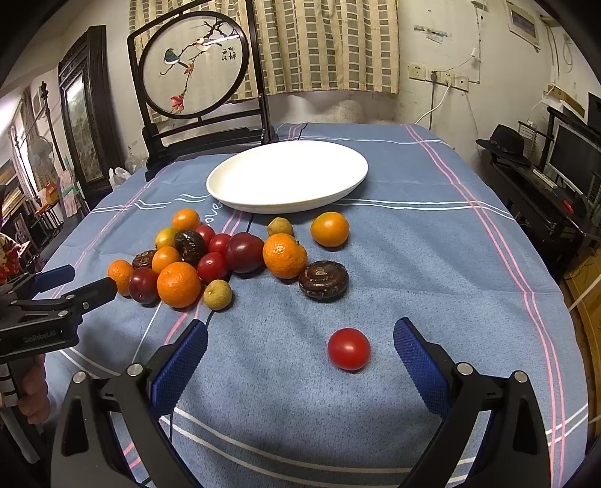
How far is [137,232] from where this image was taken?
0.31m

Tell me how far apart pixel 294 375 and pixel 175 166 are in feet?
1.96

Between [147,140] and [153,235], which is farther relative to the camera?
[147,140]

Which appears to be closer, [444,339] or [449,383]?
[449,383]

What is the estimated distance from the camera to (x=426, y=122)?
0.91 metres

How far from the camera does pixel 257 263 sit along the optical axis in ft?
0.71

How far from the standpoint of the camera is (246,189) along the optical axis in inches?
14.09

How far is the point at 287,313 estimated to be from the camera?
19.2cm

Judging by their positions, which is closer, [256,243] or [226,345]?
[226,345]

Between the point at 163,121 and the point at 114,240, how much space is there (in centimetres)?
126.2

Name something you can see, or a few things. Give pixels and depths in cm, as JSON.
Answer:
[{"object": "lone cherry tomato", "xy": [348, 349], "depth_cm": 14.1}]

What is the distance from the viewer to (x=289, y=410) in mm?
132

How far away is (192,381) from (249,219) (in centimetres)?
21.1

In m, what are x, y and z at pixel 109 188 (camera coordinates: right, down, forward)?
(-1.341, -0.467, 1.149)

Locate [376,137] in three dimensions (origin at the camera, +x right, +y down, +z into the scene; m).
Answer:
(0.195, -0.310, 0.529)

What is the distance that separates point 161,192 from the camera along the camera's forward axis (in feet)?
1.36

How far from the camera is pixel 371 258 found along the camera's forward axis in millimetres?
230

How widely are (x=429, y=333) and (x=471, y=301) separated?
56mm
